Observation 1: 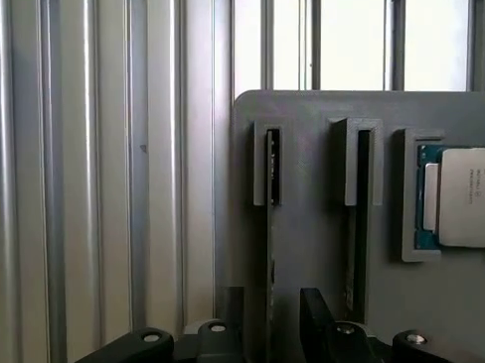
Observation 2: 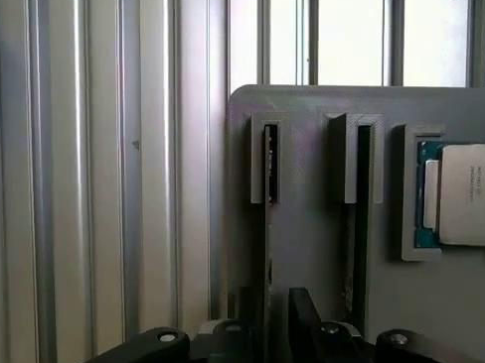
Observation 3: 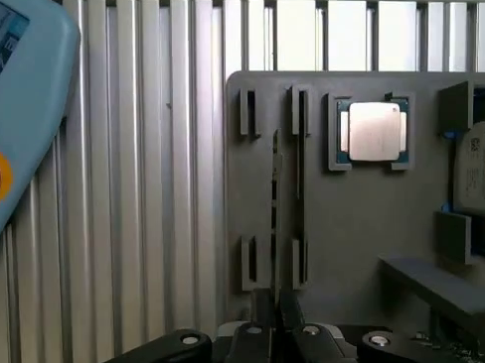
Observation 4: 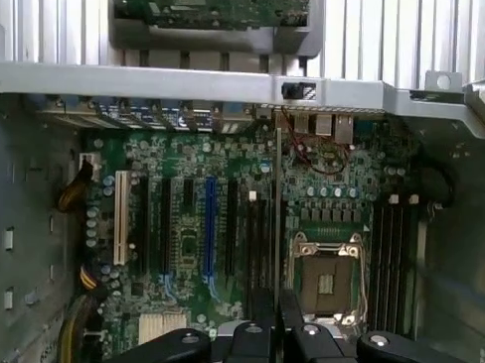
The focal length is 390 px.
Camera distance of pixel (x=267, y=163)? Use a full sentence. Pixel (x=267, y=163) is at a depth of 37.5 cm.
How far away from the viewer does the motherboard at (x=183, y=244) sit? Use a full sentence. The range from the camera to the motherboard at (x=183, y=244) is 37.2 cm.
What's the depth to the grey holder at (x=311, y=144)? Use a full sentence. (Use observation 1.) The estimated depth of the grey holder at (x=311, y=144) from the camera is 17.9 cm.
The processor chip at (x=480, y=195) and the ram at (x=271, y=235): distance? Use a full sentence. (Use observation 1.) The straight-line distance between the processor chip at (x=480, y=195) and the ram at (x=271, y=235) is 9.1 cm.
